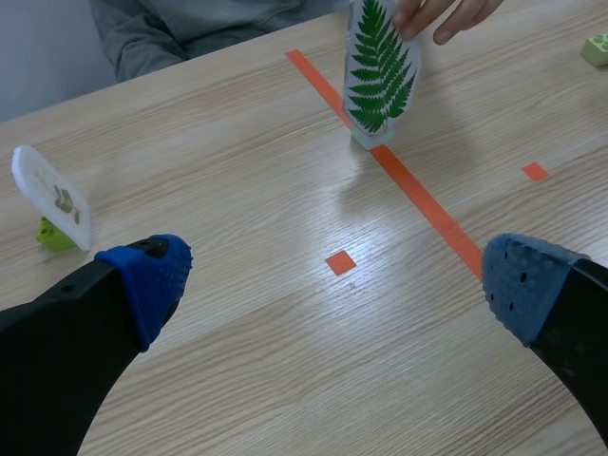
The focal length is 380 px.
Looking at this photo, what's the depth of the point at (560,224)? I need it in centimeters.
31.7
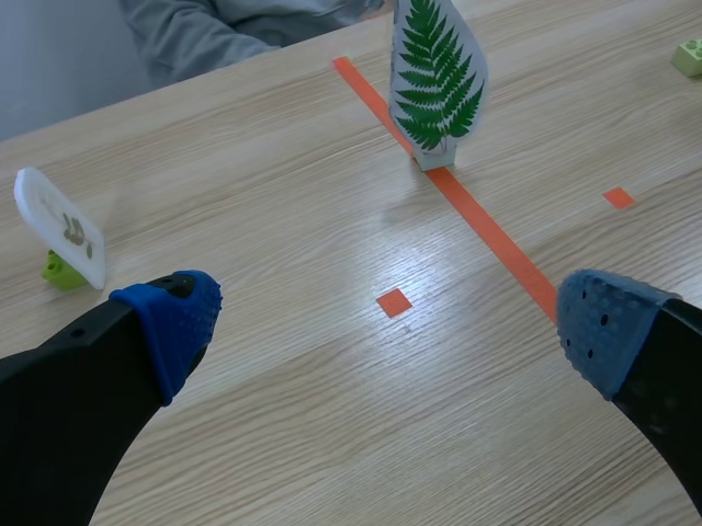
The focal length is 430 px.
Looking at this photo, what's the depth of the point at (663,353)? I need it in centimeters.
7.8
